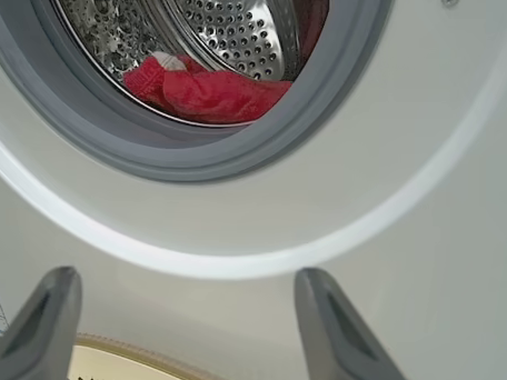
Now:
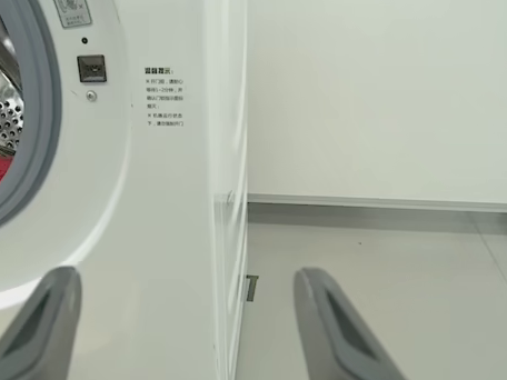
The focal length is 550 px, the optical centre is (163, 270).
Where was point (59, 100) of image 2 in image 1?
[390, 0]
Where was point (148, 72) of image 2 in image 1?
out of view
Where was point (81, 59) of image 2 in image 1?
out of view
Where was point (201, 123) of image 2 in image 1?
out of view
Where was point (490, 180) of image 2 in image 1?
out of view
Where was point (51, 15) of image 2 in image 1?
out of view
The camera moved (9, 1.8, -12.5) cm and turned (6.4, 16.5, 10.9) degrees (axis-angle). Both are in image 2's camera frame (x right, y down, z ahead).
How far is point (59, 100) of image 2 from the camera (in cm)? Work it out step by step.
Match in image 1: (390, 0)
Lens distortion: small
Without the rotation = (390, 0) rotated by (-6.4, -16.5, -10.9) degrees = (172, 66)
Disparity in x = 172 - 59 = 113 px
Pixels from centre = 172 - 163 = 9 px
Depth = (focal length * move right - pixels from centre * move ahead) / disparity = (550 * 9 - 9 * (-12.5)) / 113 = (4950 - (-112.5)) / 113 = 5062.5 / 113 = 44.8 cm
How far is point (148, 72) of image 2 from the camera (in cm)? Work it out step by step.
Match in image 1: out of view, so can't triangulate
Depth ≈ 39.6 cm
